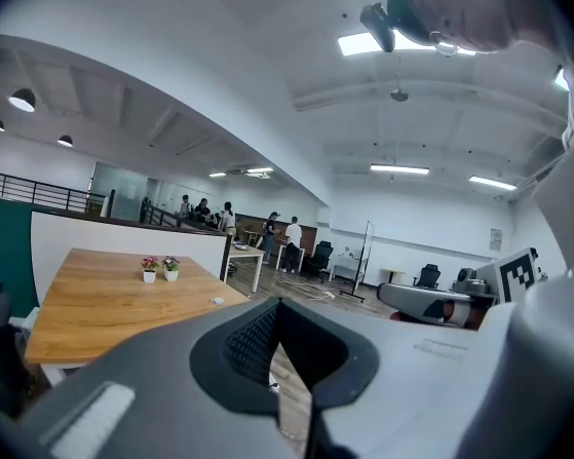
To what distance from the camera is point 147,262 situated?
63.1 cm

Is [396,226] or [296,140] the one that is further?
[396,226]

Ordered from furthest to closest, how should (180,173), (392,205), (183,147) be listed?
1. (180,173)
2. (183,147)
3. (392,205)

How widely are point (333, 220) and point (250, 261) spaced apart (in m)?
2.789

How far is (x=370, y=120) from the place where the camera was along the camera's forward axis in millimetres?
2310

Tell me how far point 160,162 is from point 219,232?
5.356m

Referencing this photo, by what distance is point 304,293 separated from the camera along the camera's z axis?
2957mm

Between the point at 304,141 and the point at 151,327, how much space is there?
3.331 meters

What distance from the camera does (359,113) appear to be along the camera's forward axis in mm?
2216

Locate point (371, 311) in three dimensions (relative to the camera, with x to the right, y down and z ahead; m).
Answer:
(1.557, 1.515, 2.505)

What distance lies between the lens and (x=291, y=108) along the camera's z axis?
2.256 meters

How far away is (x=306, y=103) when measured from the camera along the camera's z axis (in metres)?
2.192

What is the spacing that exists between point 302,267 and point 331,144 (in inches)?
134.70

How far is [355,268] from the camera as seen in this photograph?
4.115 metres

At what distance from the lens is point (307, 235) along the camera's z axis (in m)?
5.129

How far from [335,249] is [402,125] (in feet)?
11.533

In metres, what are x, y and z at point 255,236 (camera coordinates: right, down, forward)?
(-1.136, 0.260, 5.447)

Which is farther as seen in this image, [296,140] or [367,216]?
[367,216]

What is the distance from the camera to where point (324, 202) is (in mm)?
4177

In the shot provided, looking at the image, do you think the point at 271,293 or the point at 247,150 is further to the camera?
the point at 271,293

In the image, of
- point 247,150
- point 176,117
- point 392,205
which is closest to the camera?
point 247,150

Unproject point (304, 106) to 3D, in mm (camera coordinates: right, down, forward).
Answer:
(331, -2143, 2252)

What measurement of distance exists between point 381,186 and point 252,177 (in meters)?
4.616
